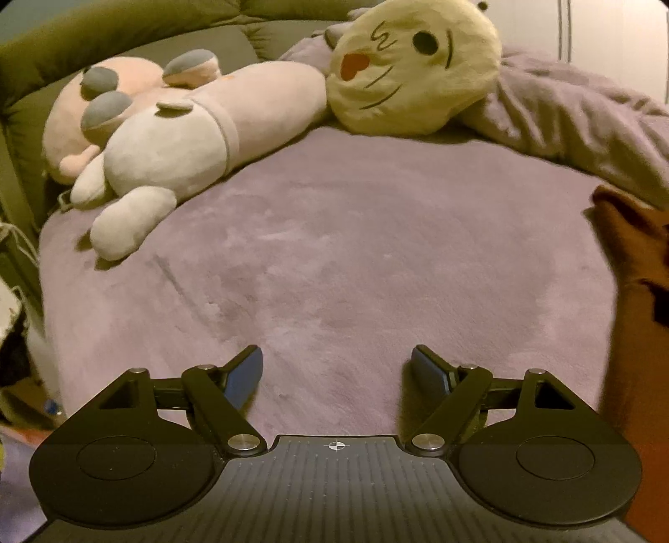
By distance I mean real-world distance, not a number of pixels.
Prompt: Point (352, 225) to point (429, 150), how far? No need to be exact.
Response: 22 centimetres

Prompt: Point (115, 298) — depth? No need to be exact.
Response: 22 centimetres

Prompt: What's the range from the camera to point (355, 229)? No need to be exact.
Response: 25 centimetres

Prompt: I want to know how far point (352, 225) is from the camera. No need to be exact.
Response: 26 centimetres

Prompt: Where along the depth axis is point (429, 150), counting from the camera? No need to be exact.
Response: 39 centimetres

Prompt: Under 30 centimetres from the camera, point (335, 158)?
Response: No

